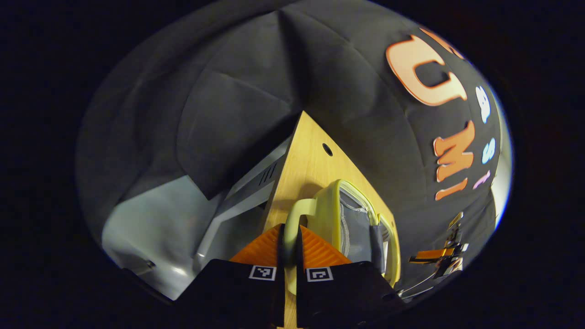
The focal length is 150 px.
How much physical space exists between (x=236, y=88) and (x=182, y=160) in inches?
18.86

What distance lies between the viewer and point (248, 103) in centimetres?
48.3

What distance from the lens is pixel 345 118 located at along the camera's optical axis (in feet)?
1.765

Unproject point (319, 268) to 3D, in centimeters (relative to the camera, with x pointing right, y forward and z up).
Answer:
(1.6, 6.5, -6.7)

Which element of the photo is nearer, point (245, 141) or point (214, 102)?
point (214, 102)

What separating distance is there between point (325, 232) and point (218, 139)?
0.590 metres

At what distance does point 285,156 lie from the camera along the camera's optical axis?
1.084 ft

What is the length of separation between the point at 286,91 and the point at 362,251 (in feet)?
1.992

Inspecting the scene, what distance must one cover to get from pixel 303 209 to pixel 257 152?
58.6 cm

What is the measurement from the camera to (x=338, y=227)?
16.3cm

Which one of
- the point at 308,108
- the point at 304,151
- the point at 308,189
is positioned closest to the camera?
the point at 308,189

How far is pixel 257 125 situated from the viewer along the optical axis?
58.7cm

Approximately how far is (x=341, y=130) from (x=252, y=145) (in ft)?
1.374

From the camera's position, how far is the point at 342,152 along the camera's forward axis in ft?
2.195

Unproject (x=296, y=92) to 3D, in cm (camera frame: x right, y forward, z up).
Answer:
(1.7, 49.7, 33.0)

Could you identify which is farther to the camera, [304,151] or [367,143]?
[367,143]

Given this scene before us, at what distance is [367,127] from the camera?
0.529 meters

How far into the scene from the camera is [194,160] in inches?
24.08

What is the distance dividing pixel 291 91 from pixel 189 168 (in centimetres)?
65.8

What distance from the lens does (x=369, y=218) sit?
33.0cm

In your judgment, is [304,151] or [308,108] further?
[308,108]

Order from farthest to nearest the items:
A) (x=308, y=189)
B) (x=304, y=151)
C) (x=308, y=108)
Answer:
1. (x=308, y=108)
2. (x=304, y=151)
3. (x=308, y=189)

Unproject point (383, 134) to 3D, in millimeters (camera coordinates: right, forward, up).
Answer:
(390, 525, 161)
